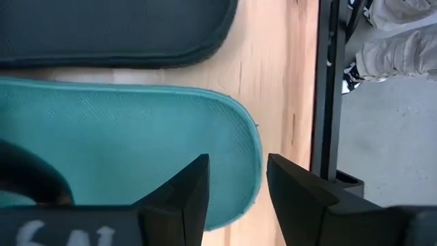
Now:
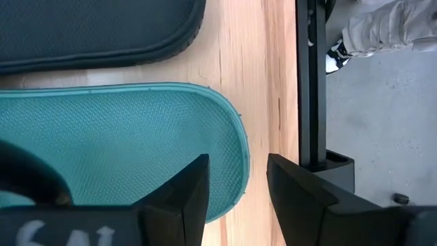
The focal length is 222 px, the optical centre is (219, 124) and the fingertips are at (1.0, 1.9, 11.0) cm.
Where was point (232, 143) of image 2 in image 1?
[247, 152]
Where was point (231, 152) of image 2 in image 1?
[245, 161]
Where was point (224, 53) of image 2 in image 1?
[245, 66]
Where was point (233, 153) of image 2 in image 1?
[246, 162]
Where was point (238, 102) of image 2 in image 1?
[255, 114]
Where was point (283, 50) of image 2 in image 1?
[302, 67]
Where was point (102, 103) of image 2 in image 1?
[127, 102]
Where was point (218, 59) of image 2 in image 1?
[238, 71]
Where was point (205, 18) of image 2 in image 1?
[230, 32]
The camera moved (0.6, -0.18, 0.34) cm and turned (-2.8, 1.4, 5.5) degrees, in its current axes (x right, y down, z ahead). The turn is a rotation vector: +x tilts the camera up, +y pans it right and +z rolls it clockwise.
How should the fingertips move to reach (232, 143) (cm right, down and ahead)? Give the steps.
In image 1: (247, 152)
Lens distortion: small
Corrected for the turn = (247, 152) rotated by (2.8, -1.4, -5.5) degrees = (243, 138)
Shift in x = 243 - 232 = 11 px
Pixels from centre = 243 - 219 = 24 px
Depth = (focal length * move right - pixels from centre * move ahead) / shift = (222 * 0.6 - 24 * 0.34) / 11 = (133.2 - 8.16) / 11 = 125.04 / 11 = 11.4 cm
Right of the camera = (x - centre x) * depth / focal length = (232 - 219) * 11.4 / 222 = 0.7 cm
Down from the camera = (y - centre y) * depth / focal length = (143 - 124) * 11.4 / 222 = 1.0 cm
Offset = (right, down, depth) - fingertips = (0.7, 1.0, 11.4) - (1.0, 1.9, 11.0) = (-0.3, -0.9, 0.4) cm
If I closed now, would that point be between the fingertips? maybe
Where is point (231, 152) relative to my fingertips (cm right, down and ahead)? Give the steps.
In image 1: (245, 161)
Lens distortion: small
Corrected for the turn = (245, 161) rotated by (2.8, -1.4, -5.5) degrees = (242, 147)
Shift in x = 242 - 231 = 11 px
Pixels from centre = 242 - 219 = 23 px
Depth = (focal length * move right - pixels from centre * move ahead) / shift = (222 * 0.6 - 23 * 0.34) / 11 = (133.2 - 7.82) / 11 = 125.38 / 11 = 11.4 cm
Right of the camera = (x - centre x) * depth / focal length = (231 - 219) * 11.4 / 222 = 0.6 cm
Down from the camera = (y - centre y) * depth / focal length = (152 - 124) * 11.4 / 222 = 1.4 cm
Offset = (right, down, depth) - fingertips = (0.6, 1.4, 11.4) - (1.0, 1.9, 11.0) = (-0.4, -0.5, 0.4) cm
If I closed now, would that point be between the fingertips? maybe
